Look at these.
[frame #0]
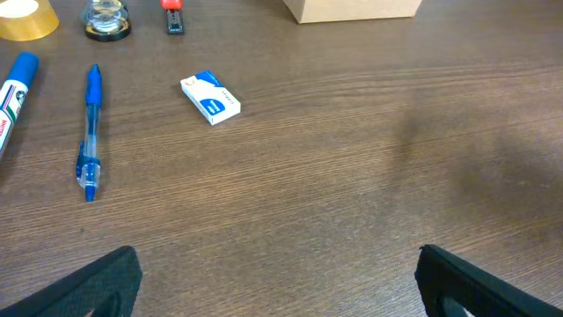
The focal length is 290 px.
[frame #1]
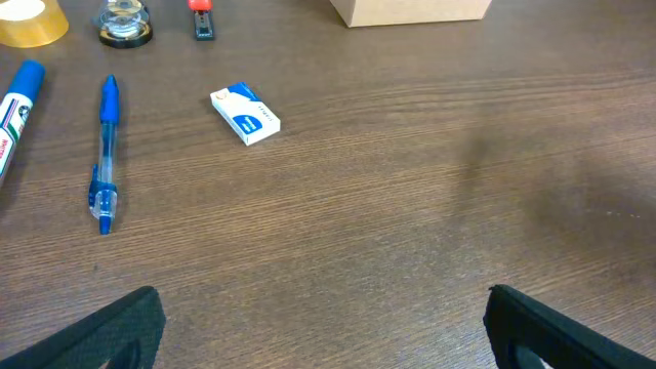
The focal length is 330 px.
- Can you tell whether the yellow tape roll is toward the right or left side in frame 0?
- Left.
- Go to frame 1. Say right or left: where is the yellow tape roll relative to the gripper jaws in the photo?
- Left.
